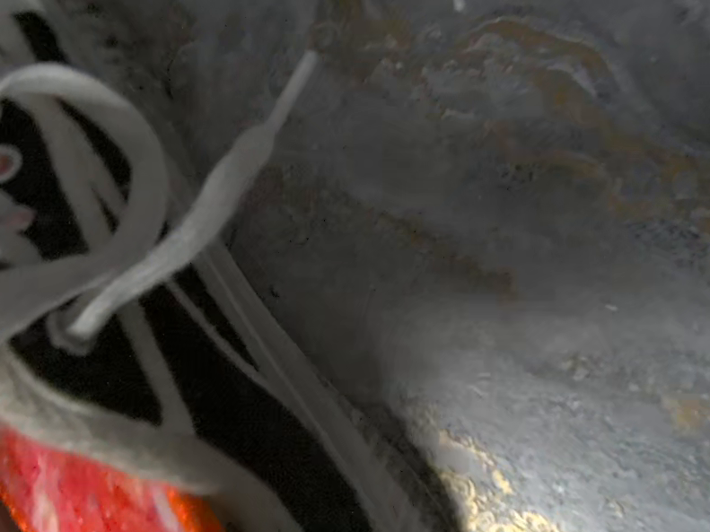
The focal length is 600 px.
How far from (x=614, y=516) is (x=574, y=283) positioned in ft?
0.19

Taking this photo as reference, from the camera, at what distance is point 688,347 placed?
0.16 meters

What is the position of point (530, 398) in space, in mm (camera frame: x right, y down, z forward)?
(43, 32, 164)

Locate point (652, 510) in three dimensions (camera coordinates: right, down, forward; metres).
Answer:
(0.071, 0.057, 0.162)

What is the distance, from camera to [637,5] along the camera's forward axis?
0.15 metres

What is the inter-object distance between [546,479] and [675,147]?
80 millimetres

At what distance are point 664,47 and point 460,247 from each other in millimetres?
58

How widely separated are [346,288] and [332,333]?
13mm

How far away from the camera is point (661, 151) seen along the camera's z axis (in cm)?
15.3

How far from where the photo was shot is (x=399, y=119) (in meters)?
0.16

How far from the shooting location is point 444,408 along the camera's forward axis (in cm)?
16.8

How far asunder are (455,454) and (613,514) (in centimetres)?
3.9

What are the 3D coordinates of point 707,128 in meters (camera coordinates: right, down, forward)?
(0.074, -0.027, 0.151)

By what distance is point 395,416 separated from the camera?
17.0 centimetres

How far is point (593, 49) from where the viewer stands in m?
0.15

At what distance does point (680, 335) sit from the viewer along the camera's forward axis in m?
0.16

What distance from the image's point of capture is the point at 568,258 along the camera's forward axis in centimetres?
15.8

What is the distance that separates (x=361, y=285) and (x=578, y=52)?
7.1 cm
